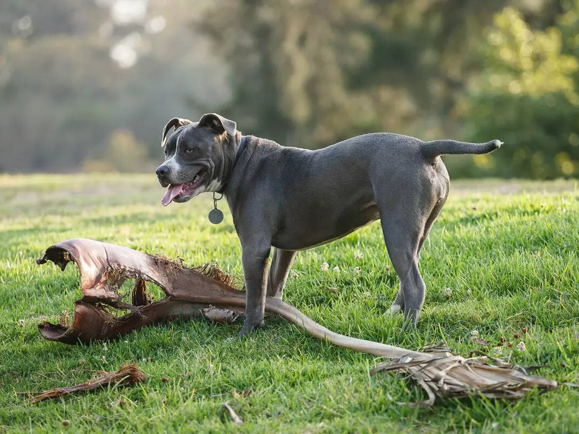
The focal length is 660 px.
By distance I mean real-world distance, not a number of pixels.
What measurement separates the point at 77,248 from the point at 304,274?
2.05 metres

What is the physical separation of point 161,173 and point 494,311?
2616 millimetres

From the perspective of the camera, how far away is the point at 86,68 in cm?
4242

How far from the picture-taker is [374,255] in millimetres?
6022

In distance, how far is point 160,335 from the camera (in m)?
4.95

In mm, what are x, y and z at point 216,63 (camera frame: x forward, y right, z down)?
(50576, -5579, -11806)

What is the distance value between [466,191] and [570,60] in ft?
42.7

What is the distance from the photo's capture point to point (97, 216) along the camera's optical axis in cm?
1069

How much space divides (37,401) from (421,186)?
2852 millimetres

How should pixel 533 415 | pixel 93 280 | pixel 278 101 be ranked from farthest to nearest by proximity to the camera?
pixel 278 101, pixel 93 280, pixel 533 415

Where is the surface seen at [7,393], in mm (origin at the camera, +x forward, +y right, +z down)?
(4403, -1874, 1175)

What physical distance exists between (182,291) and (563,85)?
19.8 metres

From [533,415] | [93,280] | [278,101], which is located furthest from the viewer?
[278,101]

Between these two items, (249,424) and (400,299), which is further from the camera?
(400,299)

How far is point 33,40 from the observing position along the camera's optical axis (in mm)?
41208

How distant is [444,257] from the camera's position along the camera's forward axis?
5.82 metres

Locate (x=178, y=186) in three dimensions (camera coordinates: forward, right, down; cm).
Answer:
(498, -84, -23)

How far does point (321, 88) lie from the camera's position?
31.2 meters

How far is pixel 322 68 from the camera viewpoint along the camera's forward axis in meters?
31.1

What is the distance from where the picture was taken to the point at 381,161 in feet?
14.8

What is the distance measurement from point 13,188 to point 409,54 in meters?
20.2

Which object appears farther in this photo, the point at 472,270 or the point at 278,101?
the point at 278,101
